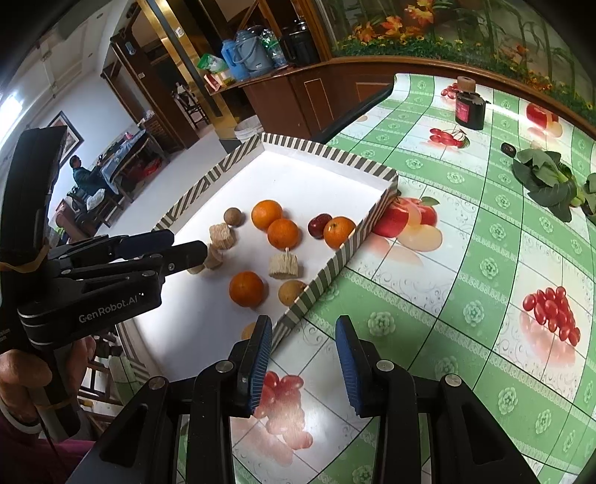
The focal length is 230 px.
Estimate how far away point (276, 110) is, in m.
1.247
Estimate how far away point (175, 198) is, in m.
2.096
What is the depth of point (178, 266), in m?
0.137
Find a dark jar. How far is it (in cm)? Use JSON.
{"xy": [470, 120], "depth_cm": 24.8}
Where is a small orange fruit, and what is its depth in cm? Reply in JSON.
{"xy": [338, 229], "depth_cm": 19.5}
